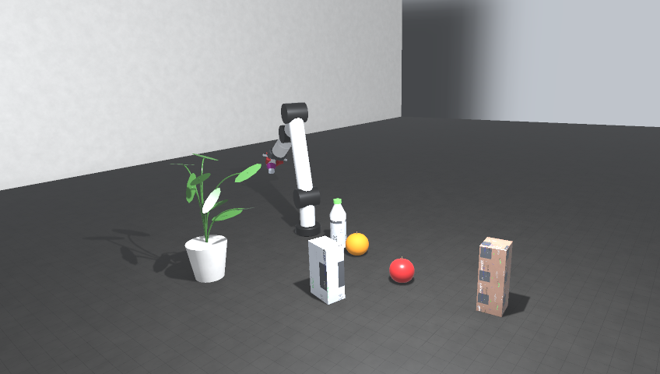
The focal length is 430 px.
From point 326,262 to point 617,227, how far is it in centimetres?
127.4

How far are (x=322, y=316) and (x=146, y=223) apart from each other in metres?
1.173

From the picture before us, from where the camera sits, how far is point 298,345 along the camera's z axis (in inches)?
41.40

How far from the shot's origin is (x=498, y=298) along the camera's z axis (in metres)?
1.132

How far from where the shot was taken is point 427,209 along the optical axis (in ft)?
6.716

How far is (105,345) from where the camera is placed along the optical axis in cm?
107.9

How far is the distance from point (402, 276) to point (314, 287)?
0.270m

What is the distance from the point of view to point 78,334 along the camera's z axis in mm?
1130

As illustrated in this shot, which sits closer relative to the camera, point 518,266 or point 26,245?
point 518,266

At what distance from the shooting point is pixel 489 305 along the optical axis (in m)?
1.150

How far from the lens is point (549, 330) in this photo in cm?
107.5

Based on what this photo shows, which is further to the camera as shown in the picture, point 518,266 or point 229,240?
point 229,240

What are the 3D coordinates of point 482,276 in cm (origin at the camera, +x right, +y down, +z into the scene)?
(40.3, 23.5, 114.2)

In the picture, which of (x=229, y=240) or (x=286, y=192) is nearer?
(x=229, y=240)

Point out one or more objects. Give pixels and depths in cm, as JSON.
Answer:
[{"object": "box", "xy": [493, 276], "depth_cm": 112.6}, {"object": "bottle", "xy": [338, 223], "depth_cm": 159.6}]

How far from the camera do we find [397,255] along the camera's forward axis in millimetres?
1541

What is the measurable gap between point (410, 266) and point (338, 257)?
248 millimetres

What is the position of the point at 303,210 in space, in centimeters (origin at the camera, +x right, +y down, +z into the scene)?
(-10.5, 9.6, 174.7)
